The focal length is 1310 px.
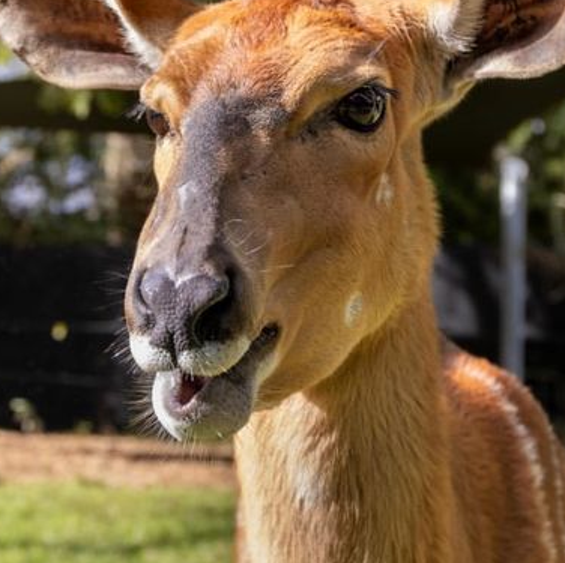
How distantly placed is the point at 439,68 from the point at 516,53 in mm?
132

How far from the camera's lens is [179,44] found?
77.7 inches

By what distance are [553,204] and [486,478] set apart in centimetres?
985

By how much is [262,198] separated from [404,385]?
482mm

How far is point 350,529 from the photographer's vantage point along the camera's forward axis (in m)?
1.95

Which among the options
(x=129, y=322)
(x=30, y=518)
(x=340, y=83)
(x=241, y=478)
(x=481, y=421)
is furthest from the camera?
(x=30, y=518)

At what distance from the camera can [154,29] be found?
2.28 m

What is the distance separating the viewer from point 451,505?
83.8 inches

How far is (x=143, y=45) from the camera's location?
7.48 ft

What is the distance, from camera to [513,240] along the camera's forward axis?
9294 millimetres

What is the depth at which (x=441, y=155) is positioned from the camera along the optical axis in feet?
27.0

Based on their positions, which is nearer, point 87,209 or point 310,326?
point 310,326

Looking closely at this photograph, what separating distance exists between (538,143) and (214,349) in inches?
496

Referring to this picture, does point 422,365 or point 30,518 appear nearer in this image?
point 422,365

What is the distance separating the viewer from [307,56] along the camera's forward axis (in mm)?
1855

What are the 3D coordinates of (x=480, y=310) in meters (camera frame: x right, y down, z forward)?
(1.50, 0.22, 9.94)

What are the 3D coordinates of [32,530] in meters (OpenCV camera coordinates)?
(-1.35, 1.34, 6.98)

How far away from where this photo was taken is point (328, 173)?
1819mm

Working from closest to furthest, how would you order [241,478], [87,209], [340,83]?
[340,83] < [241,478] < [87,209]

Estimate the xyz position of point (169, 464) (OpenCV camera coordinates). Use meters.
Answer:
(-0.78, 1.27, 9.00)

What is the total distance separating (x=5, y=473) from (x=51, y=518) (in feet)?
4.42

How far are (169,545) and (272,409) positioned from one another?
511 centimetres

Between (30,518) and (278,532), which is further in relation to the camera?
(30,518)
